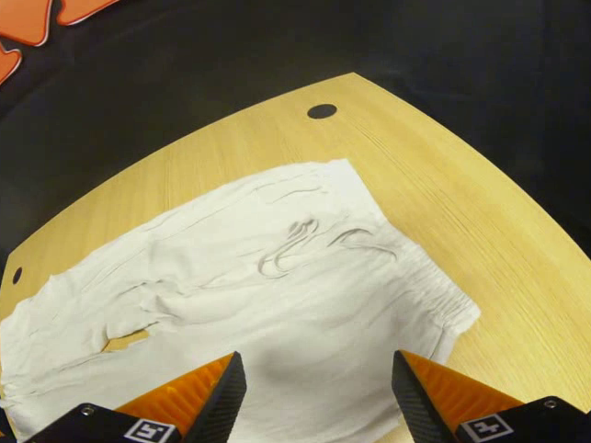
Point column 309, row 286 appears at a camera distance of 27.0 centimeters.
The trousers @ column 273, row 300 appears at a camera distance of 26.9 centimeters.
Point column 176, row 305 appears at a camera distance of 29.5 centimeters.
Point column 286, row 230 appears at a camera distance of 32.5 centimeters.
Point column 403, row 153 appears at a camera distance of 37.8 centimeters.
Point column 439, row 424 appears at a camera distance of 6.7 centimeters.
